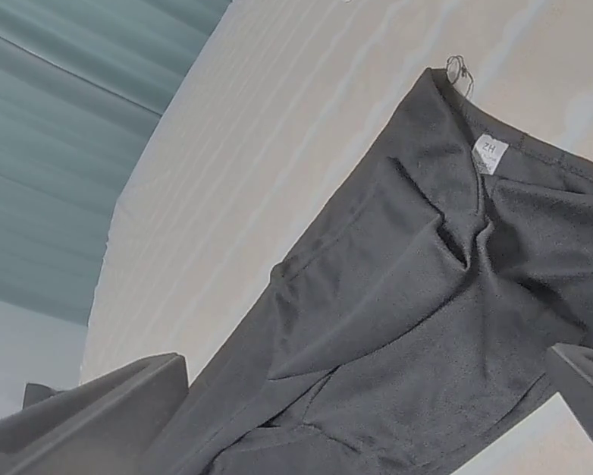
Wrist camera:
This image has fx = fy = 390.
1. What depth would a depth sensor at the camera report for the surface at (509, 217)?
about 6.8 in
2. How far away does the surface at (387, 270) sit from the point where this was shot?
about 8.0 in
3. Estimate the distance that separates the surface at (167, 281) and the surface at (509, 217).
about 21.3 in
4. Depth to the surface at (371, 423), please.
about 7.7 in
